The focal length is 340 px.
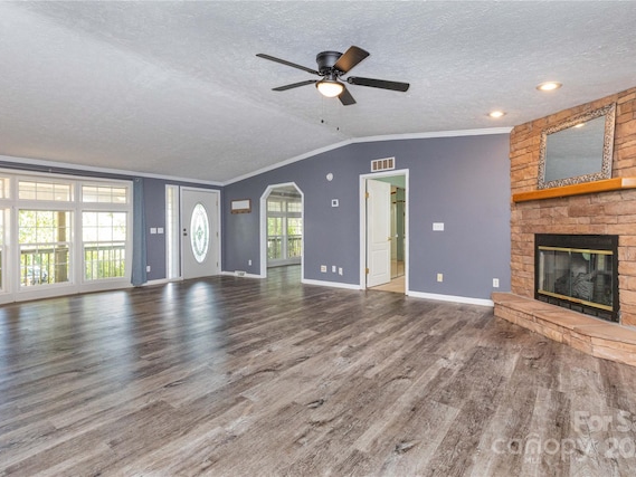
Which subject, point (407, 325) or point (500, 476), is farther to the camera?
point (407, 325)

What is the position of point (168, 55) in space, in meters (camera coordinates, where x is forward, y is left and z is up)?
(3.15, 1.35, 1.65)

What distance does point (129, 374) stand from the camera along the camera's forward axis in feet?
9.12

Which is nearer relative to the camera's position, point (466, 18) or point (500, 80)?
point (466, 18)

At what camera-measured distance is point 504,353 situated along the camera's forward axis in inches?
121

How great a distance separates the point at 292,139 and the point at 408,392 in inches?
185

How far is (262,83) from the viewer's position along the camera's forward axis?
146 inches

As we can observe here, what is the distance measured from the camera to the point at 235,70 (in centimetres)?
342

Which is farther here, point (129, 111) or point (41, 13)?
point (129, 111)

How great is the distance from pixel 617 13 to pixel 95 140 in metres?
5.97

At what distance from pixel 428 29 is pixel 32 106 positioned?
4.27 m

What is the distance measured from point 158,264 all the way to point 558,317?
705 centimetres

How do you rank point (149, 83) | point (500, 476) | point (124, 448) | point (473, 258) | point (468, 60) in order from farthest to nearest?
point (473, 258)
point (149, 83)
point (468, 60)
point (124, 448)
point (500, 476)

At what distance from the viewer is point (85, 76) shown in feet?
11.3

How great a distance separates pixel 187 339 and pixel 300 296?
239 centimetres

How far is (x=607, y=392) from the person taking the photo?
2.32m

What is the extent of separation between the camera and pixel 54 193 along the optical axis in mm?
6115

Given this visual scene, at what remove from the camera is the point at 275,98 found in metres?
4.22

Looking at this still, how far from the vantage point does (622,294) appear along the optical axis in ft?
10.5

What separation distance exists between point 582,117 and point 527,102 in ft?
2.00

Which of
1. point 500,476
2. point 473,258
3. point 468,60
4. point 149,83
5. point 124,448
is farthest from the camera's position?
point 473,258

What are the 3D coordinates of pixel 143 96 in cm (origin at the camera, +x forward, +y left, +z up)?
(398, 197, 161)

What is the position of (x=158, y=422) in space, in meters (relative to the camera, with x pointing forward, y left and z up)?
(2.10, 0.96, -1.11)
